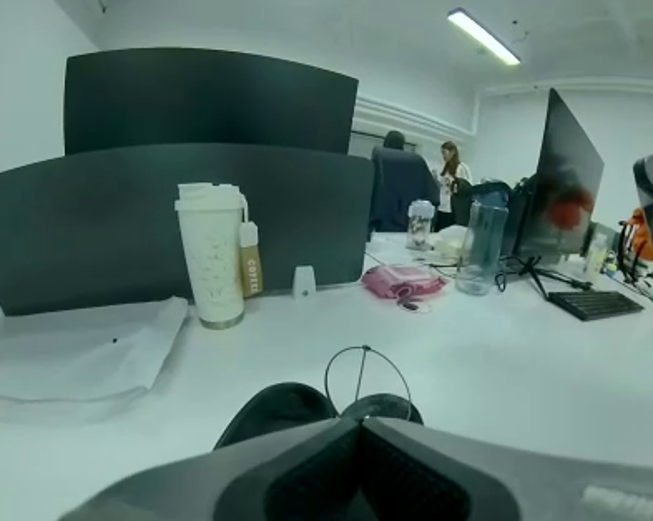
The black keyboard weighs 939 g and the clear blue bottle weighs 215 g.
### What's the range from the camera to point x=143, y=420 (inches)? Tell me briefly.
Close to 7.1 inches.

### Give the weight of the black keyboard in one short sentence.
The black keyboard weighs 939 g.

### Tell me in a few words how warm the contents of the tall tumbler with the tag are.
Can't tell from the photo.

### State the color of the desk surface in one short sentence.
The desk surface is white.

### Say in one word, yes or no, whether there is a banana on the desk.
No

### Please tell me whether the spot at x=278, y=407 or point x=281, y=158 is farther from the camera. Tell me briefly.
I think point x=281, y=158.

